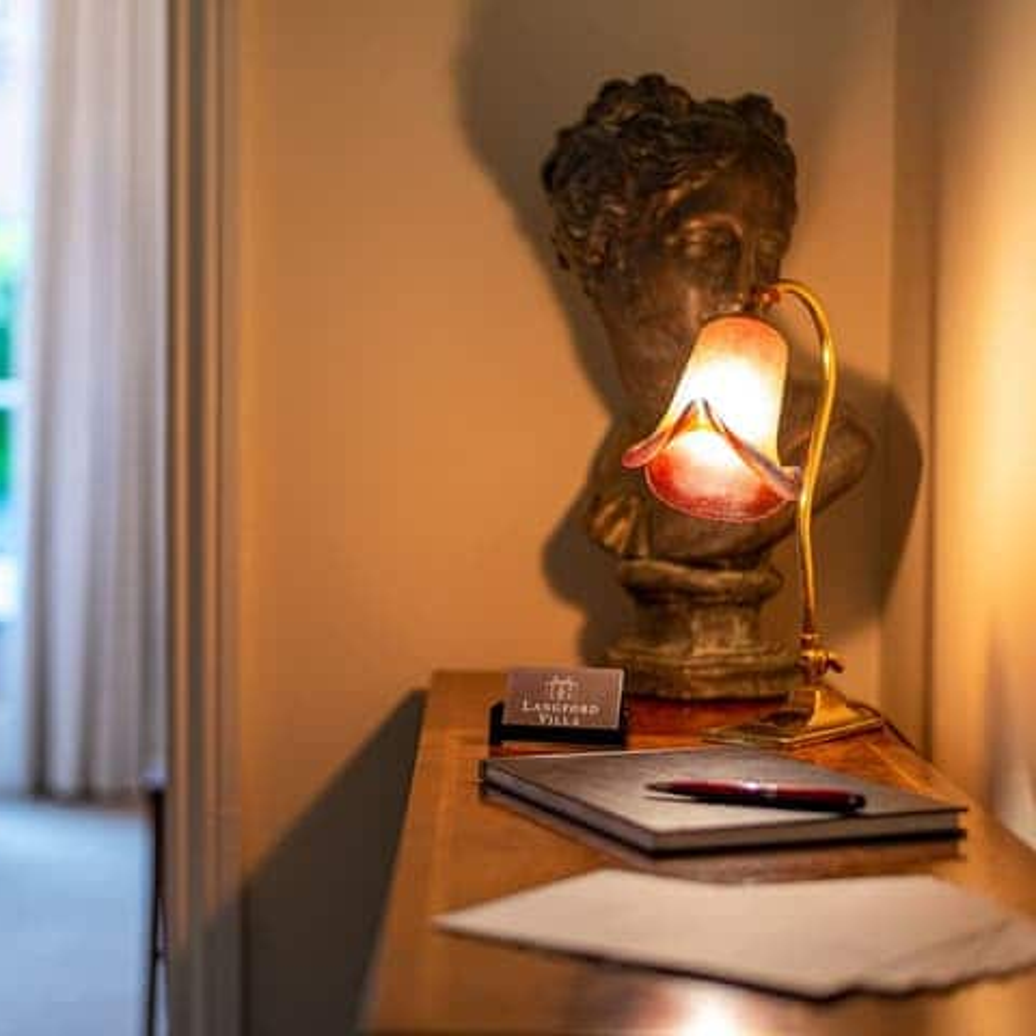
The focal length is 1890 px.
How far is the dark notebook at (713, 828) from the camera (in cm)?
131.1
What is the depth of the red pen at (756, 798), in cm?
129.9
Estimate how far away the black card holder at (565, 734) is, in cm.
163.6
